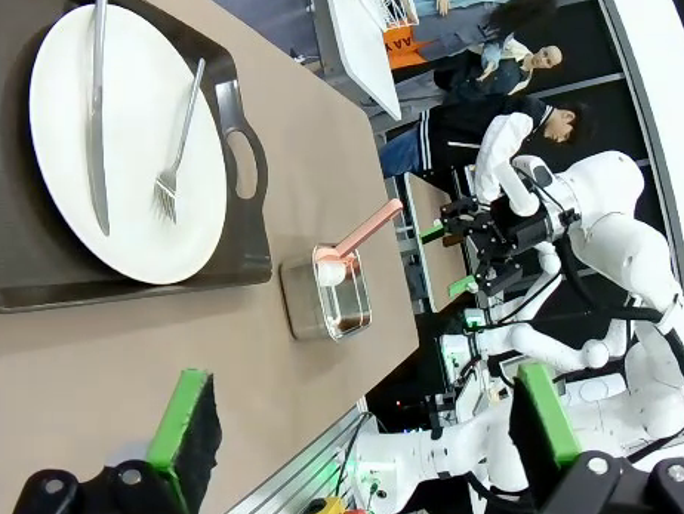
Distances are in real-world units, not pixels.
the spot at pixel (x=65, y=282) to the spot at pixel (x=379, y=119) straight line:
150.5 cm
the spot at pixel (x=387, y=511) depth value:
110.9 cm
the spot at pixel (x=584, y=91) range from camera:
433.6 cm
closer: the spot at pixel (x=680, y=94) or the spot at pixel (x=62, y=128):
the spot at pixel (x=62, y=128)
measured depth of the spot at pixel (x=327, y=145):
96.8 cm
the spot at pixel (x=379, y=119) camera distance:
174.6 cm
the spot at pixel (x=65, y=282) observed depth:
35.6 cm
